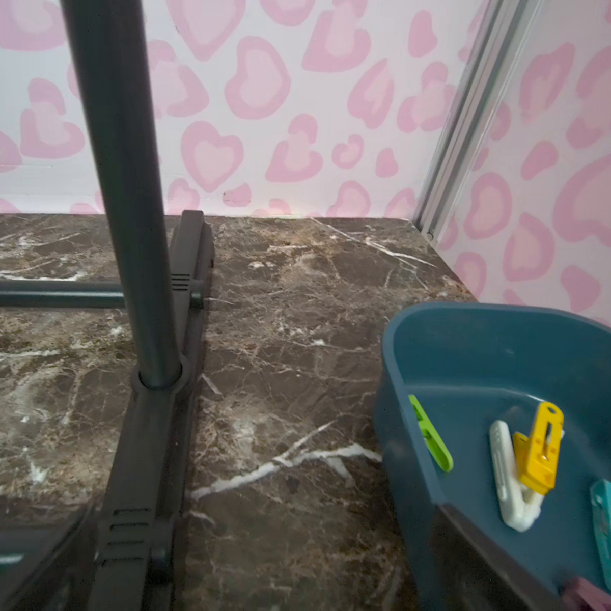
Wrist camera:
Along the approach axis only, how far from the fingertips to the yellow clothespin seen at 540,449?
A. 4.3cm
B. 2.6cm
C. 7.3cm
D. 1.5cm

C.

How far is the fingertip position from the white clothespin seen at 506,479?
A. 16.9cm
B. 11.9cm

A.

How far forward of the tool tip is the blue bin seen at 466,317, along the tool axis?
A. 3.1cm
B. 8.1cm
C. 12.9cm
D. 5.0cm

C.

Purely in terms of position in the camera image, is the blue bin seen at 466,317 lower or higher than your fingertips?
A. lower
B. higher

B.

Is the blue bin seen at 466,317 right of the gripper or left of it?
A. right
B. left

A.

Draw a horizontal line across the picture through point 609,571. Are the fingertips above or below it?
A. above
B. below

A.

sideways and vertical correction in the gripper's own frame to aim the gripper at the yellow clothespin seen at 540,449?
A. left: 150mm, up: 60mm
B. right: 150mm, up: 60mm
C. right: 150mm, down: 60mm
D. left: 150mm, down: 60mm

C.

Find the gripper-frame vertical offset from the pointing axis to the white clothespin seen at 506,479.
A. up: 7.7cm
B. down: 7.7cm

B.

